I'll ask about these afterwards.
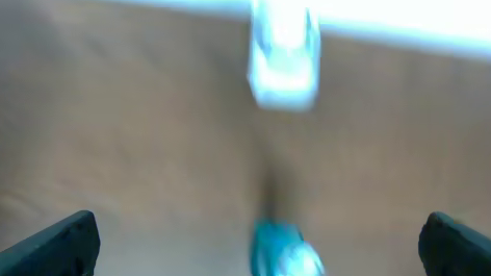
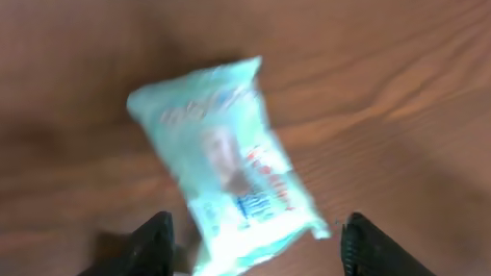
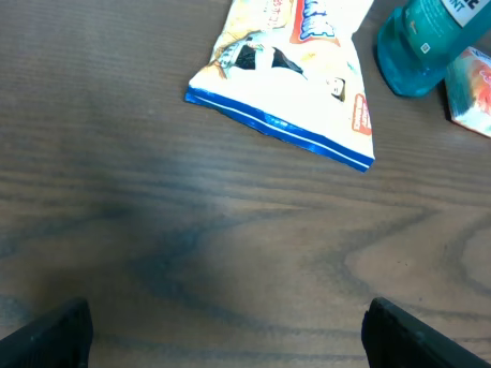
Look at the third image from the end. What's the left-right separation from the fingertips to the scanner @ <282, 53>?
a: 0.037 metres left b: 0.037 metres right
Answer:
b: 0.037 metres right
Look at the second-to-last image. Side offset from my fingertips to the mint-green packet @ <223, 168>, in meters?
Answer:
0.018 metres left
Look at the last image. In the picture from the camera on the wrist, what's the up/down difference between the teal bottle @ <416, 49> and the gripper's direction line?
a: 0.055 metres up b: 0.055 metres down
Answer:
a: 0.055 metres up
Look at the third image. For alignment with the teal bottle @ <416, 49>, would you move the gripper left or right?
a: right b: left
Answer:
a: right
